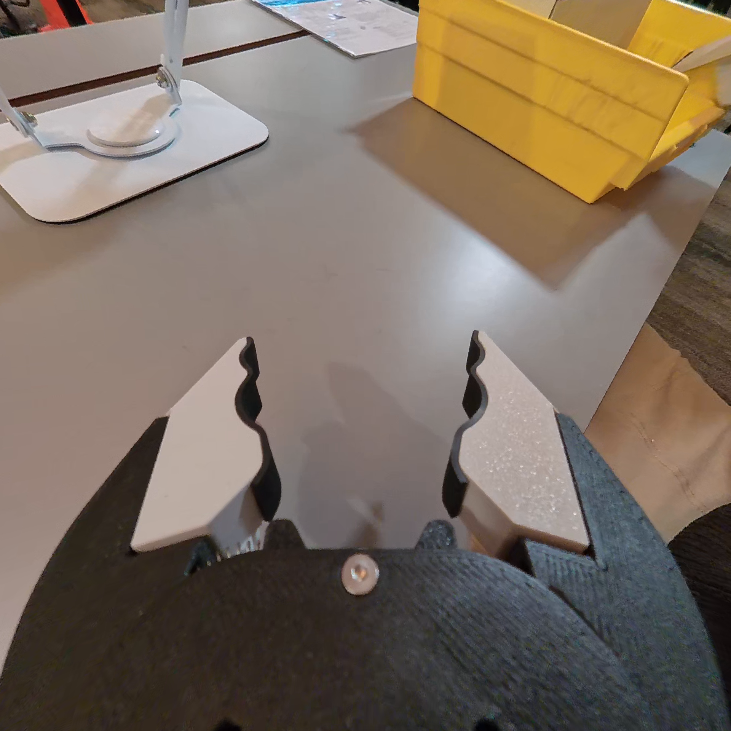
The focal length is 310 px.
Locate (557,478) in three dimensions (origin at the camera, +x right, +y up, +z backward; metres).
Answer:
(0.044, -0.026, -0.070)

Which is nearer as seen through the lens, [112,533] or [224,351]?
[112,533]

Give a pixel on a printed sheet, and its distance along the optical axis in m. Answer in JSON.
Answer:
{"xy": [356, 27], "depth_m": 0.495}

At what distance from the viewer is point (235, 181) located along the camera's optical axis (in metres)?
0.284

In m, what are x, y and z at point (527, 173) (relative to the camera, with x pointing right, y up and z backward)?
(0.176, 0.208, -0.333)

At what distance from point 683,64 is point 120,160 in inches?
22.74

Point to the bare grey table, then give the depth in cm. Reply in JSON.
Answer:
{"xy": [316, 245], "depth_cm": 25.3}

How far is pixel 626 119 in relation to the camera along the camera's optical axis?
262mm

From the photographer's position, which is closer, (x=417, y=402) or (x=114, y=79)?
(x=417, y=402)

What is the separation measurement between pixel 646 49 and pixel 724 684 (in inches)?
22.69

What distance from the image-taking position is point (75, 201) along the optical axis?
24.8 cm

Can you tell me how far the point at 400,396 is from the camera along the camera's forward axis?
7.64 inches

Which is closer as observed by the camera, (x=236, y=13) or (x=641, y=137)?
(x=641, y=137)

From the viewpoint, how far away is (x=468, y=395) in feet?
0.361

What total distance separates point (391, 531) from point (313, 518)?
0.134 ft

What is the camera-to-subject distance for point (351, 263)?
247 millimetres

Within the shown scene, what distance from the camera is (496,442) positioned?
0.079 metres

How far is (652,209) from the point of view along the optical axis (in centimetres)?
31.9

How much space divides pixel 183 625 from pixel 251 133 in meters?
0.401
